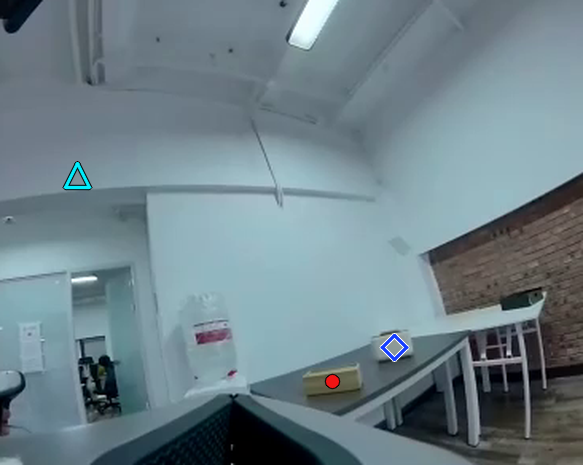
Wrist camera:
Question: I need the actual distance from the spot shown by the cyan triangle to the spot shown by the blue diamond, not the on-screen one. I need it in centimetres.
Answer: ~216 centimeters

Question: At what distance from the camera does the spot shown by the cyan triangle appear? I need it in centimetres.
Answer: ~123 centimeters

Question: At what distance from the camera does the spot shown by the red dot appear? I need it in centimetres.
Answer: ~84 centimeters

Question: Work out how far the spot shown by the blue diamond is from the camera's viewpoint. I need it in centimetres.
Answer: ~110 centimeters

